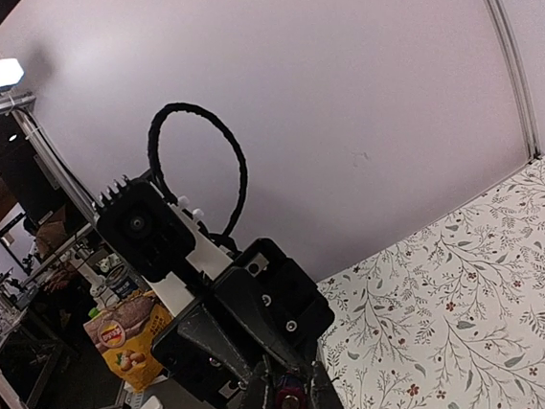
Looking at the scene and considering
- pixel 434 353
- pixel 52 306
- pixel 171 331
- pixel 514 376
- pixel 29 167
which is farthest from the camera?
pixel 52 306

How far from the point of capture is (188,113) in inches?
24.38

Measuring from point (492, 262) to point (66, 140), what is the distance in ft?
2.972

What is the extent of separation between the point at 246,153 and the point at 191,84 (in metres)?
0.180

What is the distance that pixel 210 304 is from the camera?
16.6cm

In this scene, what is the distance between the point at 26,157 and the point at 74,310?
10.644 feet

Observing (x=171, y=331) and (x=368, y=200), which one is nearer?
(x=171, y=331)

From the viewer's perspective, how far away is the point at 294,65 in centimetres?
59.2

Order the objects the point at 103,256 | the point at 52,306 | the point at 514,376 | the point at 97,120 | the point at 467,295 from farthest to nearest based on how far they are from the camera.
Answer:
the point at 52,306 > the point at 103,256 > the point at 97,120 > the point at 467,295 > the point at 514,376

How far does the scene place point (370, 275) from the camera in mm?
669

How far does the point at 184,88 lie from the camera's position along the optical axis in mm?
599

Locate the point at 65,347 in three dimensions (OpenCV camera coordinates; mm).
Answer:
(-2229, 1512, 2795)

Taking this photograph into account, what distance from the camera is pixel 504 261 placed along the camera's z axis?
48.7 centimetres

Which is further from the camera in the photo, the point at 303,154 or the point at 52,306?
the point at 52,306

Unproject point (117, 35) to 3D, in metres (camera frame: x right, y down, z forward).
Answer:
(-0.309, -0.332, 0.539)

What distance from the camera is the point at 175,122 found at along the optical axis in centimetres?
62.5

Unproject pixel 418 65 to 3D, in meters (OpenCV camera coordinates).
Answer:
(0.302, -0.292, 0.596)

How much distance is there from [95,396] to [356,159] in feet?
8.698

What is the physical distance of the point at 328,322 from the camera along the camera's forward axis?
18.8cm

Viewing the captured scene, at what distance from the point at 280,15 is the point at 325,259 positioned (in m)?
0.550

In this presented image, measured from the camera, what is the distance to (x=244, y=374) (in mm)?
114

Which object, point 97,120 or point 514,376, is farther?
point 97,120

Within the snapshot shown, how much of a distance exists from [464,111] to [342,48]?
320 millimetres
